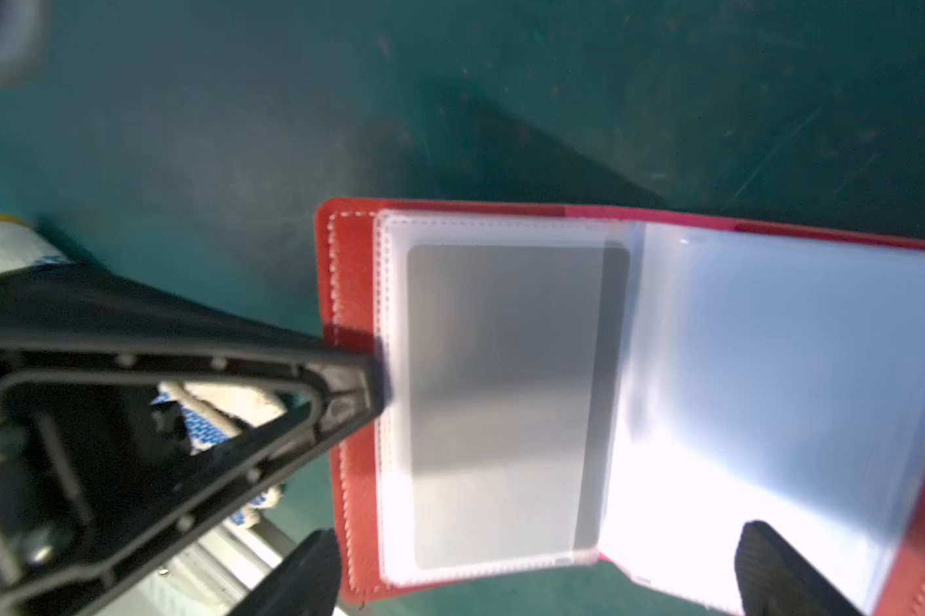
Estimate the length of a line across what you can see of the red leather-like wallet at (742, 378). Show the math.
Actual size ≈ 9.7 cm
Edges: (716, 609), (760, 222)
Size in pixels = √((760 - 716)² + (609 - 222)²) = 389 px
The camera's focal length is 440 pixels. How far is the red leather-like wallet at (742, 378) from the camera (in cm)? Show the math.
Distance = focal length · actual size / size in pixels = 440 · 9.7 / 389 = 11.0 cm
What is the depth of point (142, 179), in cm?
20.2
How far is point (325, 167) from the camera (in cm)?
15.5
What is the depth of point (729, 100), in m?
0.101
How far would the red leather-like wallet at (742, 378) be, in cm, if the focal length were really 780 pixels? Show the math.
Distance = focal length · actual size / size in pixels = 780 · 9.7 / 389 = 19.4 cm
